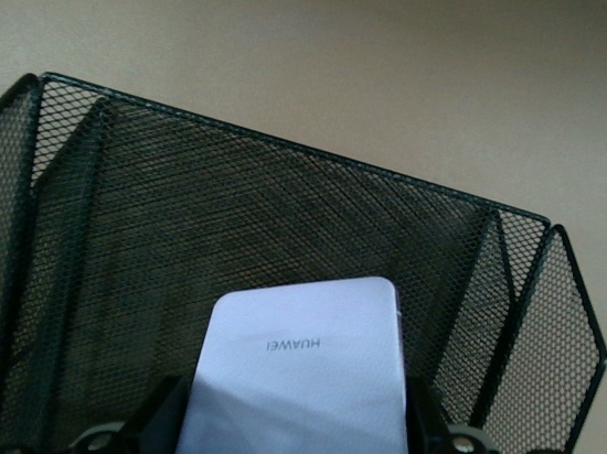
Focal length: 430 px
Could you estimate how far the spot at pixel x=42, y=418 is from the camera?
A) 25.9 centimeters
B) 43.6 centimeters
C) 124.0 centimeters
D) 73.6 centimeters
A
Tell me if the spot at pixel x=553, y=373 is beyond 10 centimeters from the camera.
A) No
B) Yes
B
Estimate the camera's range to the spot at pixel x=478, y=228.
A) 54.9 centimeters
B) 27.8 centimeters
B
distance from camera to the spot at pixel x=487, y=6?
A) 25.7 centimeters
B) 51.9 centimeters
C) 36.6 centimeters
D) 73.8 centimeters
A
